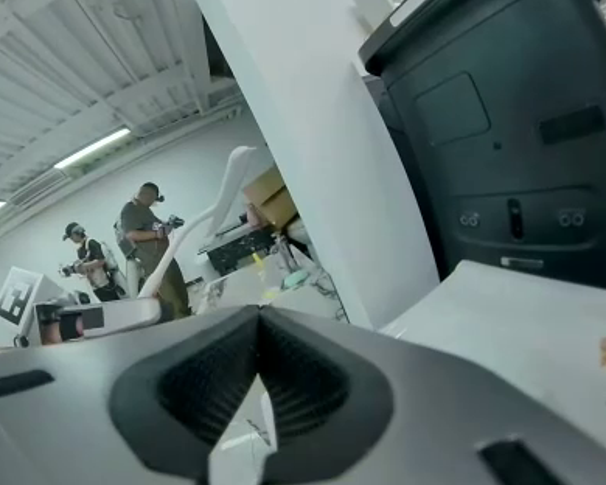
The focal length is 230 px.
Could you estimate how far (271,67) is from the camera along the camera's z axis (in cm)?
41.2

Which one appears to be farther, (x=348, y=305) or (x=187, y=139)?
(x=187, y=139)

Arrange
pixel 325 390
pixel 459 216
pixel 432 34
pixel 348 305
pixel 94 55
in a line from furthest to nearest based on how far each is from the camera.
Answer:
pixel 94 55, pixel 348 305, pixel 459 216, pixel 432 34, pixel 325 390

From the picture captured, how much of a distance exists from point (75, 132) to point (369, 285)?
3.718 m

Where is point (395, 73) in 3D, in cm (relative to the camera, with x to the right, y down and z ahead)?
(24.1, -38.9, 47.1)

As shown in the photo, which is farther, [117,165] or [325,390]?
[117,165]

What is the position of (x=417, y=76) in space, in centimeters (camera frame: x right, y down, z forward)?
(27.1, -34.8, 42.9)

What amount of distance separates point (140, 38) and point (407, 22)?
8.271 ft

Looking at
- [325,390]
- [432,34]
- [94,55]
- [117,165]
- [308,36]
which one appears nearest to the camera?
[325,390]

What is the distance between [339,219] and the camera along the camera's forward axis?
514 mm

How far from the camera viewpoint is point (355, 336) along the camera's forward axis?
0.089 metres

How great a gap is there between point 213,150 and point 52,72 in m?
2.513

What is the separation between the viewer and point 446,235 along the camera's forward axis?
1.992 ft

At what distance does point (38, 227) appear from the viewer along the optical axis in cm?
259.4

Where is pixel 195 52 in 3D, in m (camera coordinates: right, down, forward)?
(-1.051, -1.936, 1.730)

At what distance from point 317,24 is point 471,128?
42.4cm

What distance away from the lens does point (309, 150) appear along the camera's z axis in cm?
46.9

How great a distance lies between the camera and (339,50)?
0.453m

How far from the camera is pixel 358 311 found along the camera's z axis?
0.628 meters

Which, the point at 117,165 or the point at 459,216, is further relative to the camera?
the point at 117,165

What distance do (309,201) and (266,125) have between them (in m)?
0.239

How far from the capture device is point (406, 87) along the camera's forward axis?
472mm

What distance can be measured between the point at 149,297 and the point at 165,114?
150.97 inches
